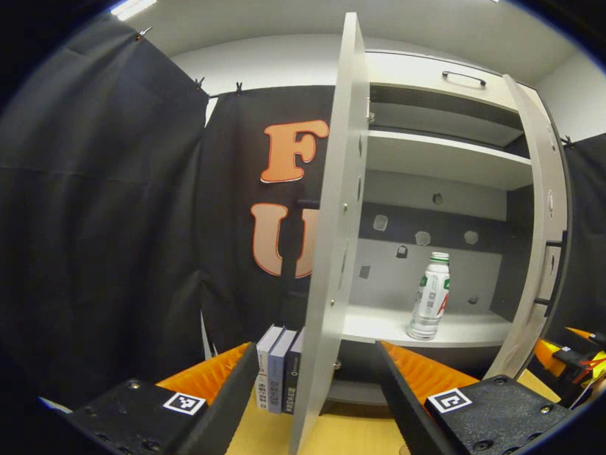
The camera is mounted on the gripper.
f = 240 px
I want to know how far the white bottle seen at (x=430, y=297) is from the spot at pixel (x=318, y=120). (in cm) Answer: Approx. 88.2 centimeters
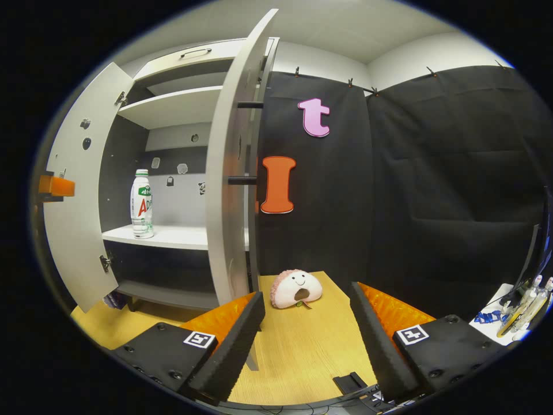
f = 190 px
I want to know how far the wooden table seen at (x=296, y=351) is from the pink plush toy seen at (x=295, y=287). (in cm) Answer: Approx. 29.3 centimeters
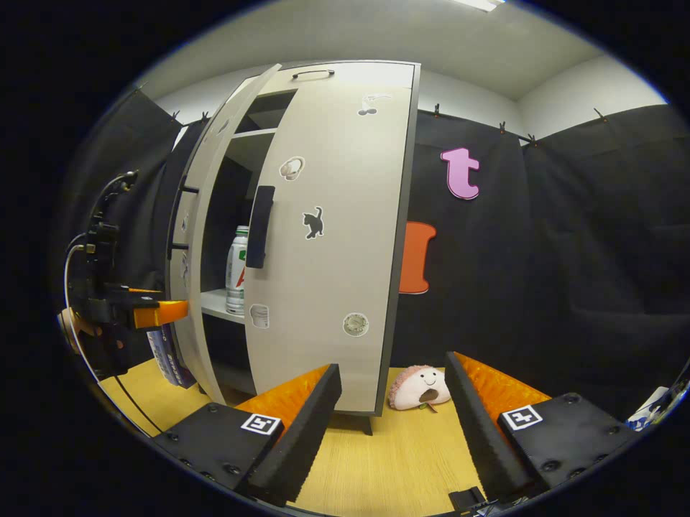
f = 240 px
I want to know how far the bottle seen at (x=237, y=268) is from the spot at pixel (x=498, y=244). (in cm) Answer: Approx. 103.4 centimeters
